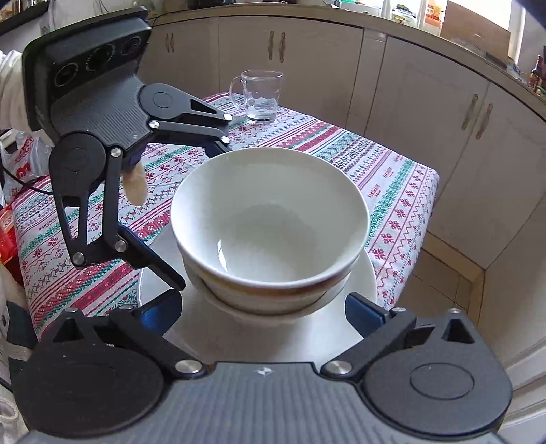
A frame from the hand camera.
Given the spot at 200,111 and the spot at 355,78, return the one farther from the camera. Of the spot at 200,111 and the spot at 355,78, the camera is farther from the spot at 355,78.
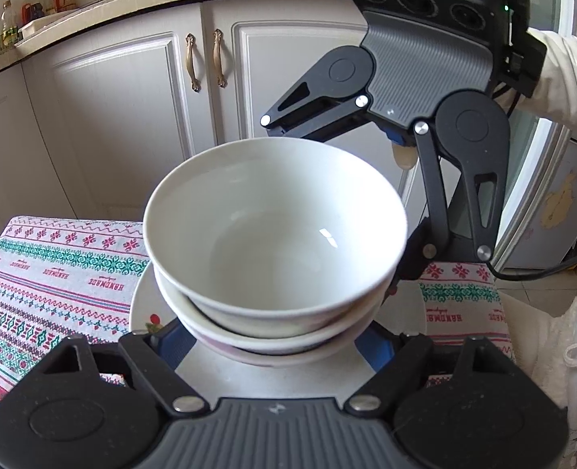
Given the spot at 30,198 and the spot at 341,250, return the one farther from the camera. Of the spot at 30,198 and the spot at 341,250, the camera is farther from the spot at 30,198.
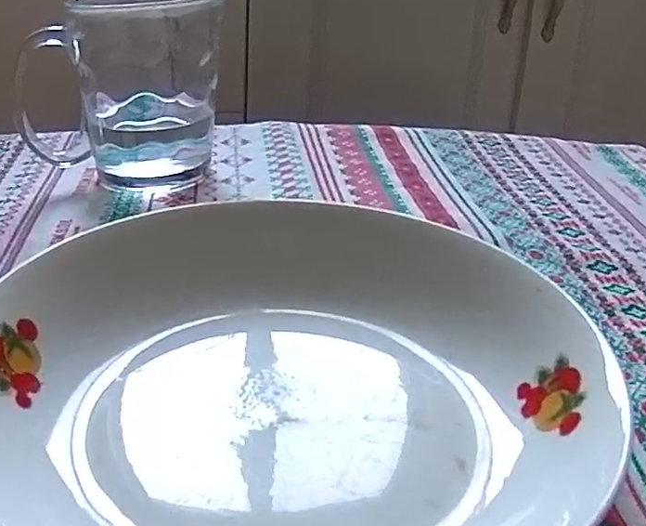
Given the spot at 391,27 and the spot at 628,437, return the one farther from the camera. Of the spot at 391,27 and the spot at 628,437, the camera is farther from the spot at 391,27.
